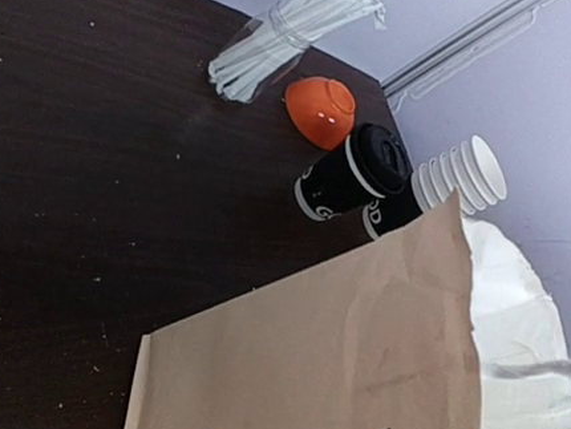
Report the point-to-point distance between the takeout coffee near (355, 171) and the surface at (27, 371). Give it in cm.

~36.1 cm

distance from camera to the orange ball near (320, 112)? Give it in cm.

~59.3 cm

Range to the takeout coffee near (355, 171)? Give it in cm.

~46.8 cm

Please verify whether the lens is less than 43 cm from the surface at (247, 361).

yes

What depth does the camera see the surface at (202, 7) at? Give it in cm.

~57.6 cm

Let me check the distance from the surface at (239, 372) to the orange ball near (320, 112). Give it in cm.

~45.7 cm

